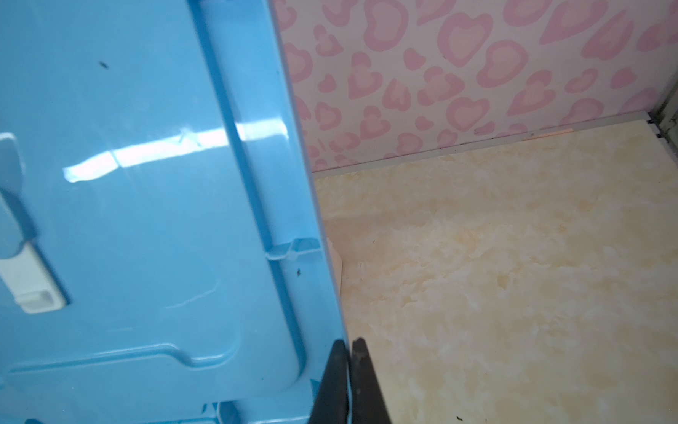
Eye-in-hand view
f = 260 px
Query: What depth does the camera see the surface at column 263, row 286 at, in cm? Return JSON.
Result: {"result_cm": 9.7}
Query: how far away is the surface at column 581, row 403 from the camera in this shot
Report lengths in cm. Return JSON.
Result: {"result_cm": 27.4}
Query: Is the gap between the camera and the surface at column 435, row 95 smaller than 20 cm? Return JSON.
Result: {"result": false}
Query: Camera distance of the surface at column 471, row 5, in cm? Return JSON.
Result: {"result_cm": 34.0}
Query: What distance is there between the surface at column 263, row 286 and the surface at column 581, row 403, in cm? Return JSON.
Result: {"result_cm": 38.5}
